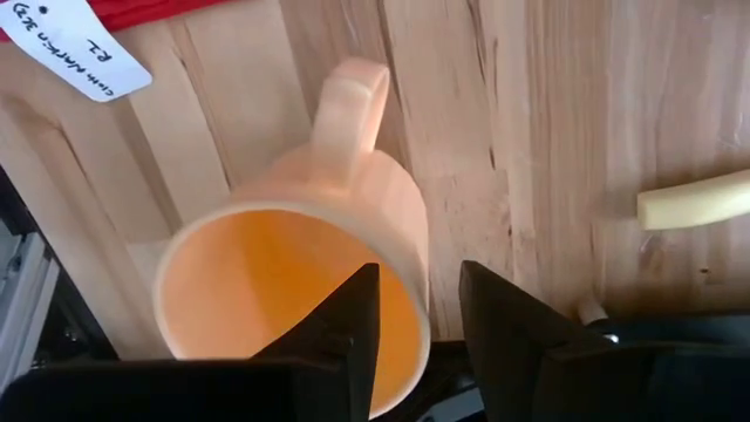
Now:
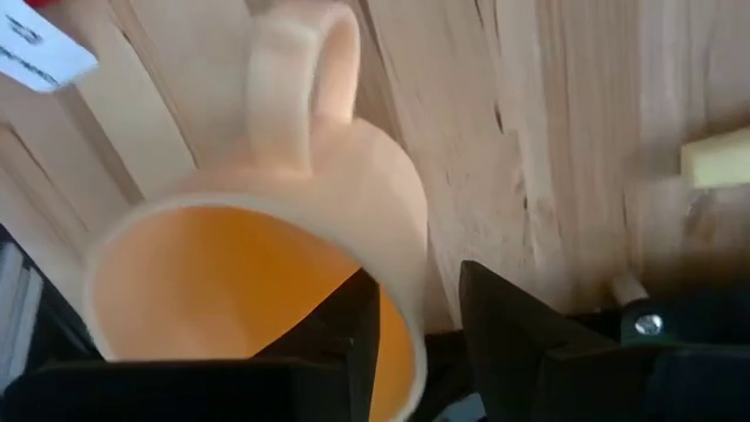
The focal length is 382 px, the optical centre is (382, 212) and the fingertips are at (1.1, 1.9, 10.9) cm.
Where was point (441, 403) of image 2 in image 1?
[423, 405]
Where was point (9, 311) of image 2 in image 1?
[26, 298]
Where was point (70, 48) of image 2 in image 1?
[133, 68]
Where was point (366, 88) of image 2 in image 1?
[384, 126]
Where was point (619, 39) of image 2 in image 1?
[591, 105]
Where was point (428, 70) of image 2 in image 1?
[437, 117]
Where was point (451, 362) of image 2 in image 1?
[432, 370]
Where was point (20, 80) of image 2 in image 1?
[82, 90]
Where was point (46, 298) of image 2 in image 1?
[60, 288]
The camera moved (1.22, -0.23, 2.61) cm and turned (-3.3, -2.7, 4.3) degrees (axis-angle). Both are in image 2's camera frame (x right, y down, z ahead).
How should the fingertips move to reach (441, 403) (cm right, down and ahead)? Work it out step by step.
In image 1: (423, 405)
Lens distortion: small
Corrected for the turn = (423, 405) rotated by (3.3, 2.7, -4.3) degrees = (453, 375)
Shift in y = 375 - 403 = -28 px
Pixels from centre = 375 - 212 = 163 px
Depth = (focal length * move down - pixels from centre * move ahead) / shift = (382 * (-0.23) - 163 * 2.61) / (-28) = (-87.86 - 425.43) / (-28) = -513.29 / (-28) = 18.3 cm
Right of the camera = (x - centre x) * depth / focal length = (441 - 382) * 18.3 / 382 = 2.8 cm
Down from the camera = (y - centre y) * depth / focal length = (403 - 212) * 18.3 / 382 = 9.2 cm
From the fingertips = (right, down, depth) - fingertips = (2.8, 9.2, 18.3) - (1.1, 1.9, 10.9) = (1.7, 7.3, 7.4) cm
Would closing now pinch that exact spot? no
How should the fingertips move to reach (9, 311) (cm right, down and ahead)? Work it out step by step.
In image 1: (26, 298)
Lens distortion: small
Corrected for the turn = (26, 298) rotated by (3.3, 2.7, -4.3) degrees = (69, 296)
Shift in x = 69 - 9 = 60 px
Pixels from centre = 69 - 382 = -313 px
Depth = (focal length * move right - pixels from centre * move ahead) / shift = (382 * 1.22 - (-313) * 2.61) / 60 = (466.04 - (-816.93)) / 60 = 1282.97 / 60 = 21.4 cm
Right of the camera ≈ -21.2 cm
Down from the camera ≈ 5.6 cm
From the fingertips = (right, down, depth) - fingertips = (-21.2, 5.6, 21.4) - (1.1, 1.9, 10.9) = (-22.3, 3.7, 10.5) cm
Would closing now pinch that exact spot? no
